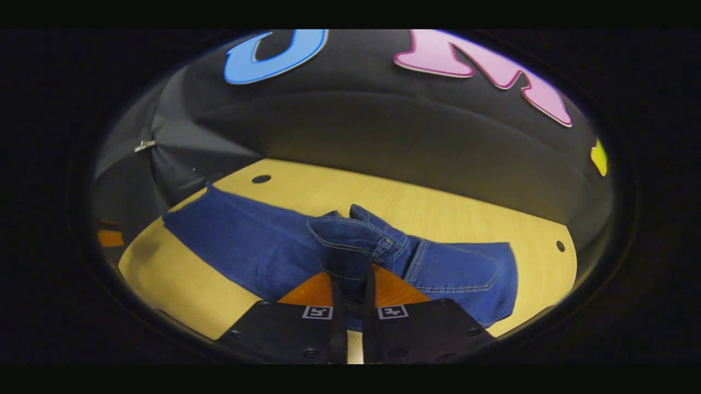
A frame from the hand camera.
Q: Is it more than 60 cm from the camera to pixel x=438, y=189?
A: Nope.
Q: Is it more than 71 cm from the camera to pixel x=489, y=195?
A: Nope.
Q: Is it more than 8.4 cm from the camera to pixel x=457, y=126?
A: Yep.
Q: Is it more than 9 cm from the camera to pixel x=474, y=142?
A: Yep.
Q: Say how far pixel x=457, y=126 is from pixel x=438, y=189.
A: Looks like 7.2 in.
